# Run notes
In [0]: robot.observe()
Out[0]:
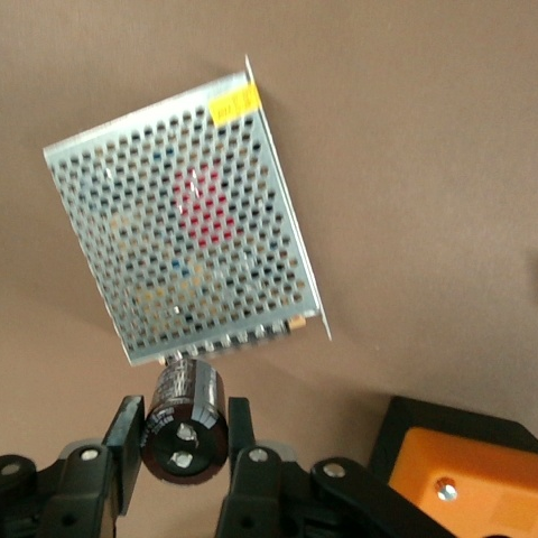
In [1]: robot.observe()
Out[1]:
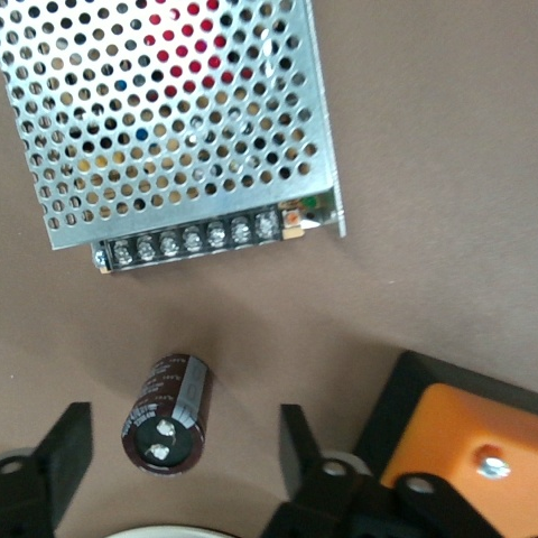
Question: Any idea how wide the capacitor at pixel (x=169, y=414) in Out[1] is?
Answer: ~26 mm

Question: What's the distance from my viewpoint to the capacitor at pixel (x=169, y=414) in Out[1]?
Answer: ~143 mm

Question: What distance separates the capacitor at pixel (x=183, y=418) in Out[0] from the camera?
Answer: ~143 mm

